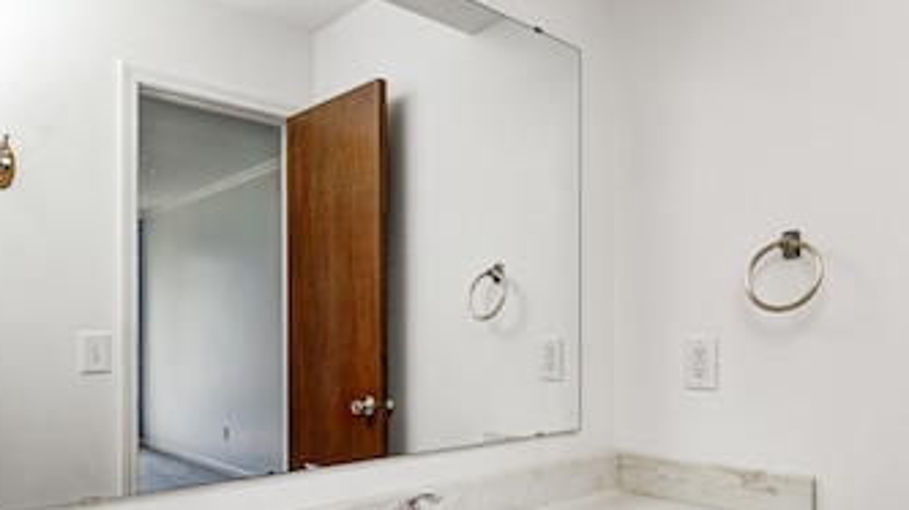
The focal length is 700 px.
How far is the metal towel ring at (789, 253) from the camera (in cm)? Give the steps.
Edges: (785, 230), (784, 314)
Real size ≈ 17.1 cm
Size in the image = sqrt((785 - 784)^2 + (314 - 230)^2) = 84 px
Distance from the camera = focal length * real size / size in the image = 700 * 17.1 / 84 = 142.5 cm
